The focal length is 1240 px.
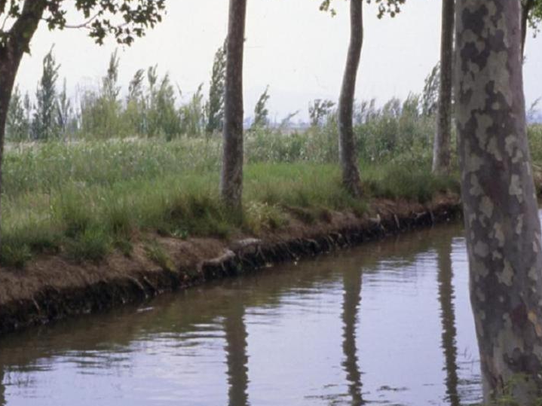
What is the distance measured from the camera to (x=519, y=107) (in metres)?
7.43

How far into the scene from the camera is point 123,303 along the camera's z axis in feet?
52.8

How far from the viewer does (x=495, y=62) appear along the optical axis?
7.33 m

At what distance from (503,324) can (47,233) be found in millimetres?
9899

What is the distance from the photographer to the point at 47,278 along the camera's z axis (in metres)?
15.2

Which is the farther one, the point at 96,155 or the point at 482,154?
the point at 96,155

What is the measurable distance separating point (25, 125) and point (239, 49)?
11.8 metres

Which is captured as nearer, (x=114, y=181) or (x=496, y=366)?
(x=496, y=366)

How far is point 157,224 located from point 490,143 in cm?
1124

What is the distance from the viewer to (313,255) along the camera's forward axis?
21.2 m

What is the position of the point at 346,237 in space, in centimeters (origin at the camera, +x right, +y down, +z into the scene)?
(137, 63, 2247)

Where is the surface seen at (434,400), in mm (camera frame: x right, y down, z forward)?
(1348, 1629, 10231)

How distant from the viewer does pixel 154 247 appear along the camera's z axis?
1726 cm

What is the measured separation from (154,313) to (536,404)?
28.7ft

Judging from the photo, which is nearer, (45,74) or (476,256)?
(476,256)

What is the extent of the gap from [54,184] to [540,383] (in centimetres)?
1650

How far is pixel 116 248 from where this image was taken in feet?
54.6

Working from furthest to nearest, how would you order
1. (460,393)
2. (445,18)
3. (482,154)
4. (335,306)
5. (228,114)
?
(445,18), (228,114), (335,306), (460,393), (482,154)

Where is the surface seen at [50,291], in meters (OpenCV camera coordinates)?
(-2.70, 1.09, 15.00)

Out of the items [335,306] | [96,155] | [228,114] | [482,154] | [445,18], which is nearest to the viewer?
[482,154]

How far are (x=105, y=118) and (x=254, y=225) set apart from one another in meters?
12.4

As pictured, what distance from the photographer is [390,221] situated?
81.3 ft

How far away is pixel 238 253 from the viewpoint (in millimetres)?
18894
